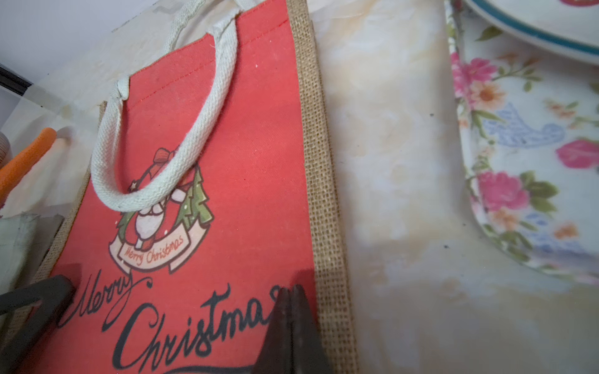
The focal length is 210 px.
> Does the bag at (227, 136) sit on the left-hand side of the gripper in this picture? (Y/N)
Y
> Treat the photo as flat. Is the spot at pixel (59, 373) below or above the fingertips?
below
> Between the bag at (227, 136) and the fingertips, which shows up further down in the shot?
the fingertips
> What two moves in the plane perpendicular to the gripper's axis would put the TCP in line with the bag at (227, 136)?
4.6 cm left / 4.8 cm up
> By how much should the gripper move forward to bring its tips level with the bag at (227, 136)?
7.9 cm
